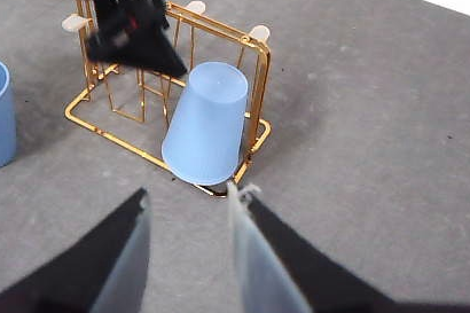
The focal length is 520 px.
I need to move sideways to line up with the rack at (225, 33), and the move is 2.5 centimeters right.
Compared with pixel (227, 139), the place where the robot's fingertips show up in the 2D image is lower.
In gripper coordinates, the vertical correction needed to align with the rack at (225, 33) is 4.3 centimeters down.
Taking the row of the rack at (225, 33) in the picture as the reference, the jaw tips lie below it.
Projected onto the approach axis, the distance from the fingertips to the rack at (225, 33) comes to 35.2 centimeters.
